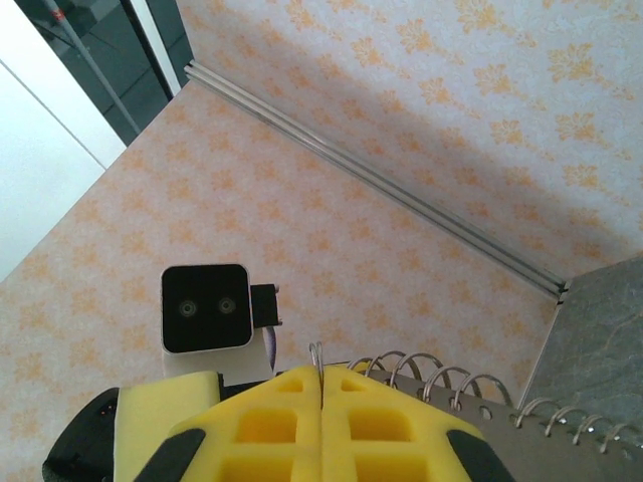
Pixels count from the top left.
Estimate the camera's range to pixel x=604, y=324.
Roughly 23.3 in.
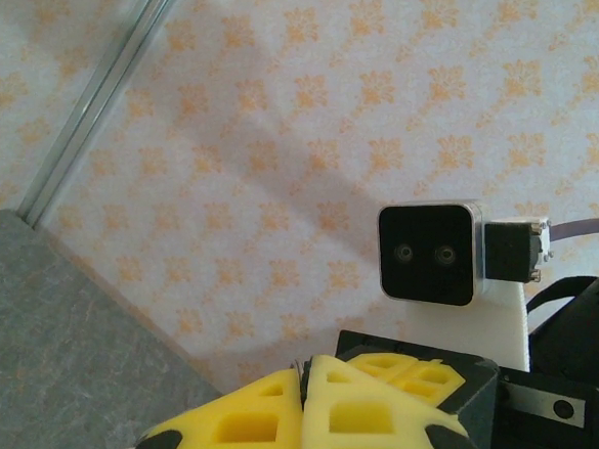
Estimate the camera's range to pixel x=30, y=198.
Roughly 27.3 in.
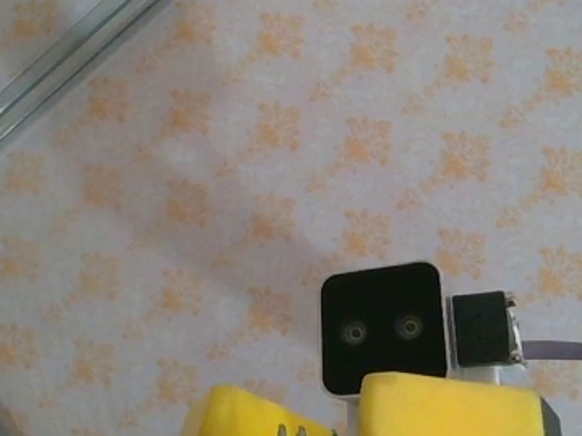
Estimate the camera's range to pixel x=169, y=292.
Roughly 26.1 in.
